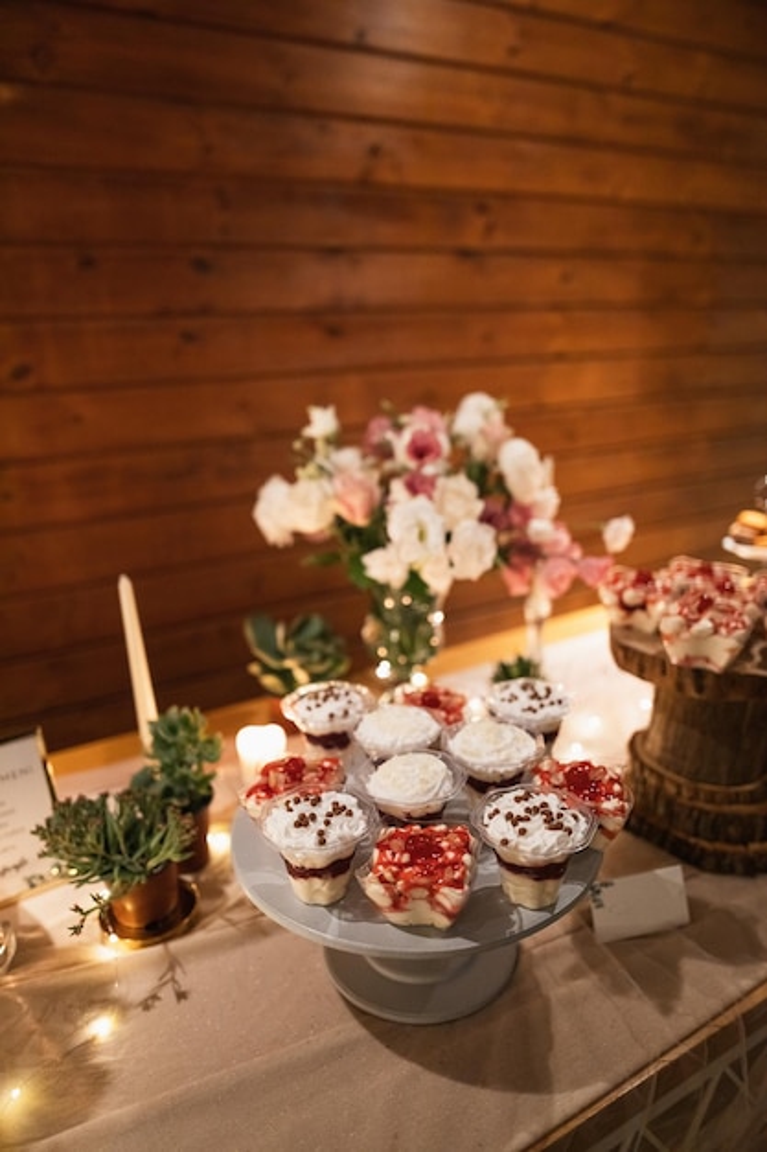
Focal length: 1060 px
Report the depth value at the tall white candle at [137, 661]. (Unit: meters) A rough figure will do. ~0.93 m
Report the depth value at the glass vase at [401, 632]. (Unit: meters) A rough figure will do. ~1.07 m
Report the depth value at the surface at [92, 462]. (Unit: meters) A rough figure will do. ~1.23 m
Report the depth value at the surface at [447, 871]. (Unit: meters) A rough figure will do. ~0.68 m
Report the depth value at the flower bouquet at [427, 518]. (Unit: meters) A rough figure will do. ~0.91 m
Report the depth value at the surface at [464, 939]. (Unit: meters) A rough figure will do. ~0.68 m
